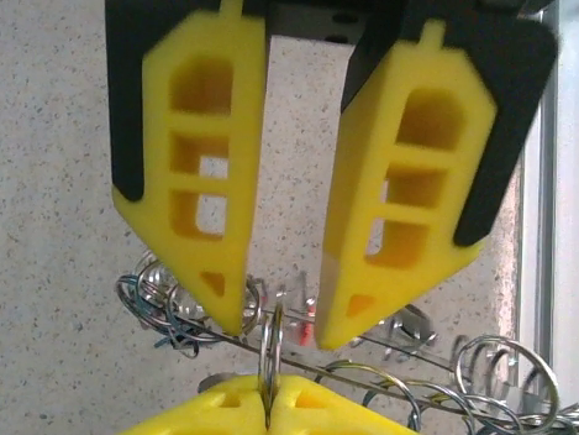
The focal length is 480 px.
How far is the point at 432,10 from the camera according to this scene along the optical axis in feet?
0.246

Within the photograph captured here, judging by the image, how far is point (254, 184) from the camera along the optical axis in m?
0.086

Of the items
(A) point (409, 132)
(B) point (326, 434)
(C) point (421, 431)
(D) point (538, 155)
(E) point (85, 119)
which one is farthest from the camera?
(E) point (85, 119)

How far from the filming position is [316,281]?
311 mm

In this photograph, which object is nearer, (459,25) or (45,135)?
(459,25)

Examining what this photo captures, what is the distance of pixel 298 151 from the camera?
328mm

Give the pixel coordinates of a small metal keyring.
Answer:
(269,345)

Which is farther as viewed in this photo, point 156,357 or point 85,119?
point 85,119

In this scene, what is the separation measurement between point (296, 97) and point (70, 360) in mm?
238

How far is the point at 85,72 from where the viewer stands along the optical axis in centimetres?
35.7

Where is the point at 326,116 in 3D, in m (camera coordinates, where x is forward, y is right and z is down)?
(0.331, 0.025, -0.068)

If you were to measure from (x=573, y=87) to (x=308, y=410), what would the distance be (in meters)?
0.322

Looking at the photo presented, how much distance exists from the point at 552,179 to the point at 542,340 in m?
0.099

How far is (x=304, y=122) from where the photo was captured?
1.088 feet

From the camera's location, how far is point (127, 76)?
0.078m

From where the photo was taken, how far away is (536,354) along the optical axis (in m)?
0.289

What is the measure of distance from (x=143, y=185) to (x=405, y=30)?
0.051 meters

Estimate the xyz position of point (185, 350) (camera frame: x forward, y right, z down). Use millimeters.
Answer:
(310, -68, 87)
